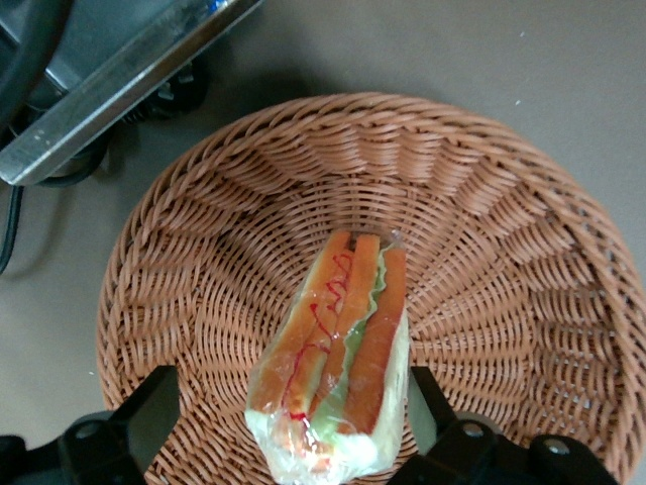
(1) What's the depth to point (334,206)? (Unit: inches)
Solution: Point (334,206) sits about 9.2 inches away.
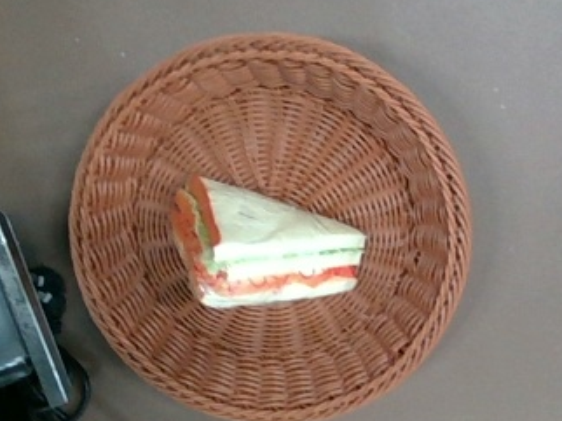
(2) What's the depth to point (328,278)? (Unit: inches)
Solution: Point (328,278) sits about 19.6 inches away.
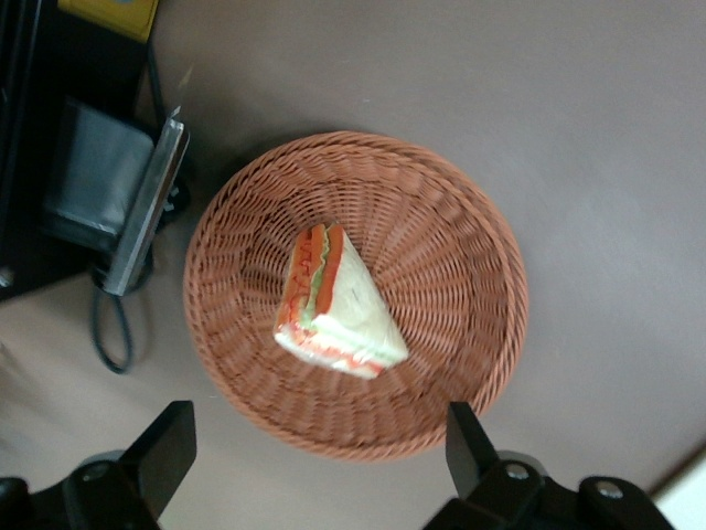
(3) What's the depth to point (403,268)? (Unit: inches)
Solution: Point (403,268) sits about 15.1 inches away.
